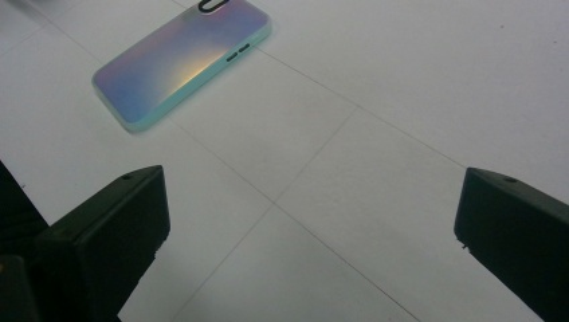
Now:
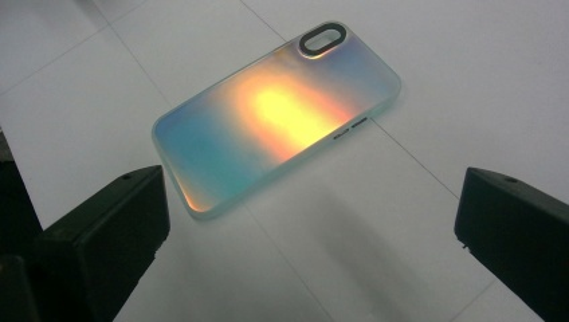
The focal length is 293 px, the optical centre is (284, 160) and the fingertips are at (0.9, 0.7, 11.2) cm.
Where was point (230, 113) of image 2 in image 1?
[150, 58]
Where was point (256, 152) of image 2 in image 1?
[170, 78]
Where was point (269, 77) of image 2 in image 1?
[176, 31]
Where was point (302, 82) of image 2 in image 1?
[200, 30]
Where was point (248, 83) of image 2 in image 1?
[162, 38]
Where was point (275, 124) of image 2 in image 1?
[183, 58]
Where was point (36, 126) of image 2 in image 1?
out of view
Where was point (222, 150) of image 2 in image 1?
[145, 82]
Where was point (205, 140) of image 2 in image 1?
[133, 78]
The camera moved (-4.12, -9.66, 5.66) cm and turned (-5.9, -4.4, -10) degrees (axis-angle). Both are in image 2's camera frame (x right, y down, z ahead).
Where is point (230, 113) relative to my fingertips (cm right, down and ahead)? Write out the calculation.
Same point in image 1: (150, 58)
Lens distortion: small
Without the rotation = (150, 58) rotated by (5.9, 4.4, 10) degrees = (193, 6)
Disparity in y = 6 - 113 = -107 px
Pixels from centre = 6 - 160 = -154 px
Depth = (focal length * move down - pixels from centre * move ahead) / disparity = (293 * (-9.66) - (-154) * 5.66) / (-107) = (-2830.38 - (-871.64)) / (-107) = -1958.74 / (-107) = 18.3 cm
Right of the camera = (x - centre x) * depth / focal length = (230 - 284) * 18.3 / 293 = -3.4 cm
Down from the camera = (y - centre y) * depth / focal length = (113 - 160) * 18.3 / 293 = -2.9 cm
From the fingertips = (right, down, depth) - fingertips = (-3.4, -2.9, 18.3) - (0.9, 0.7, 11.2) = (-4.3, -3.6, 7.1) cm
Is that point where the fingertips would close? no
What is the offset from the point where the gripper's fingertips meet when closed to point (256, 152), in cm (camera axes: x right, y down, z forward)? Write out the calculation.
Same point in image 1: (170, 78)
Lens distortion: small
Without the rotation = (170, 78) rotated by (5.9, 4.4, 10) degrees = (210, 30)
Disparity in y = 30 - 152 = -122 px
Pixels from centre = 30 - 160 = -130 px
Depth = (focal length * move down - pixels from centre * move ahead) / disparity = (293 * (-9.66) - (-130) * 5.66) / (-122) = (-2830.38 - (-735.8)) / (-122) = -2094.58 / (-122) = 17.2 cm
Right of the camera = (x - centre x) * depth / focal length = (256 - 284) * 17.2 / 293 = -1.6 cm
Down from the camera = (y - centre y) * depth / focal length = (152 - 160) * 17.2 / 293 = -0.5 cm
From the fingertips = (right, down, depth) - fingertips = (-1.6, -0.5, 17.2) - (0.9, 0.7, 11.2) = (-2.5, -1.2, 6.0) cm
Is that point where the fingertips would close? no
